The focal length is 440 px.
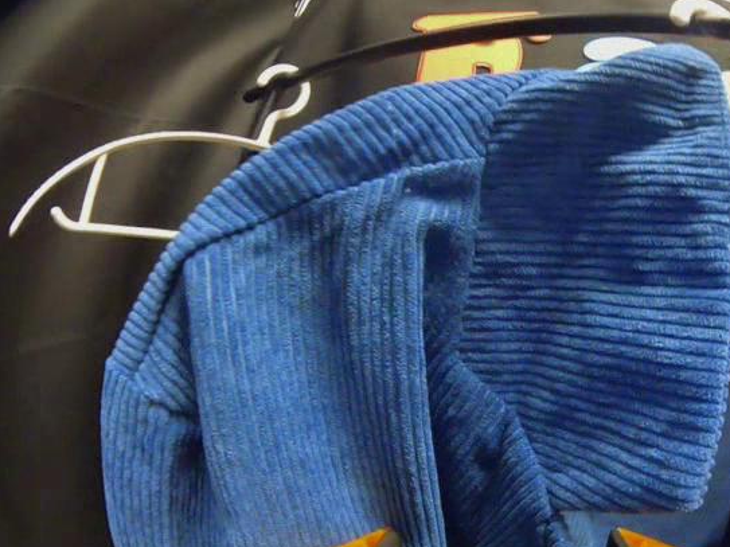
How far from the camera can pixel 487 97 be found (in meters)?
0.126

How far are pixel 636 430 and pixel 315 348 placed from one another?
3.77 inches

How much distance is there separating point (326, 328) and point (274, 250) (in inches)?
1.25

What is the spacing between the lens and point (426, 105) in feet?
0.429

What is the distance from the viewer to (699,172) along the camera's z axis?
0.086 m

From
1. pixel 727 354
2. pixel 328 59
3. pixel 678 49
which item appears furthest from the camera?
pixel 328 59

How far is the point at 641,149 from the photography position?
101mm

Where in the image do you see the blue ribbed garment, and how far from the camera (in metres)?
[487,355], 0.126 metres

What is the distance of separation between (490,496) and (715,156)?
5.66 inches

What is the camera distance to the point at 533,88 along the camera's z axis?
4.60 inches

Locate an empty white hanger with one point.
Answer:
(94, 183)

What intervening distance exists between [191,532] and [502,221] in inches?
6.76

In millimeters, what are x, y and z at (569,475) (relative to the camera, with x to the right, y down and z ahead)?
(56, 66, 100)

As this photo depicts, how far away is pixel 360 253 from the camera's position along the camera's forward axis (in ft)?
0.414

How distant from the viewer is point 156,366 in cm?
13.2

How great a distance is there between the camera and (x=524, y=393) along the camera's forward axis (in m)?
0.119

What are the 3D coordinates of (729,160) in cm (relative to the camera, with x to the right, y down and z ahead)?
(9.2, -4.0, 8.1)

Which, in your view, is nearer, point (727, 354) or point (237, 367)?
point (727, 354)

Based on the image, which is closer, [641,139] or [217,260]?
[641,139]
